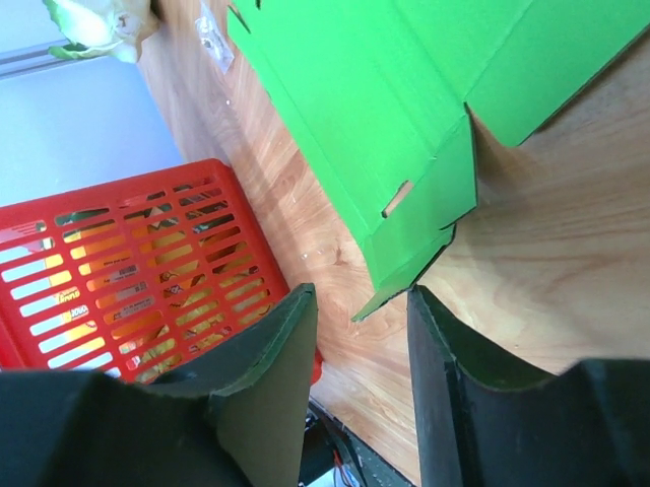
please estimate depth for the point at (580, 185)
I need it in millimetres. Looks like 97 millimetres.
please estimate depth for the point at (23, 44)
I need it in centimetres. The depth is 79.8 centimetres.
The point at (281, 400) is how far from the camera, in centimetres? 9.0 centimetres, roughly.
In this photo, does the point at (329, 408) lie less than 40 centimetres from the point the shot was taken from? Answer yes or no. No
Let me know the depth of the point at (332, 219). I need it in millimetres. That's 259 millimetres.
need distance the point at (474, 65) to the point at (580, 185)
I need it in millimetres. Roughly 41 millimetres.
